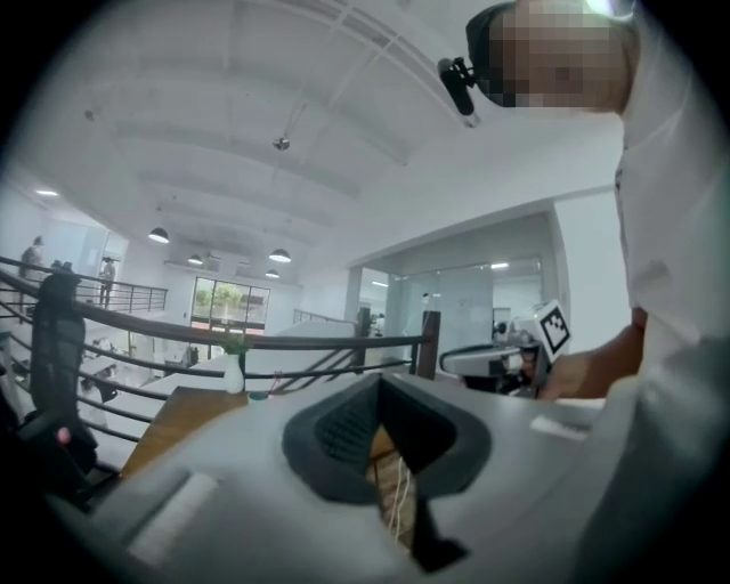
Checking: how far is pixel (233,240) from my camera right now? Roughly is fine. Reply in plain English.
About 5.8 meters.
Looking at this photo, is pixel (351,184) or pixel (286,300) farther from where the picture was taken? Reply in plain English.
Pixel (286,300) sits farther back.
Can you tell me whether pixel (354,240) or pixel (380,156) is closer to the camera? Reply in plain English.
The nearer one is pixel (380,156).
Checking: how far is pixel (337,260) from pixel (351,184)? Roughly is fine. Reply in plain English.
About 1.9 meters apart.
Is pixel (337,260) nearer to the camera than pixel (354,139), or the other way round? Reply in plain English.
Going with pixel (354,139).
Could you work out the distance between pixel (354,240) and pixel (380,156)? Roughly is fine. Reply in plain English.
approx 1.7 meters
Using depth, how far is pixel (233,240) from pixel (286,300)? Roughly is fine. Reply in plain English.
Roughly 3.4 meters in a straight line.
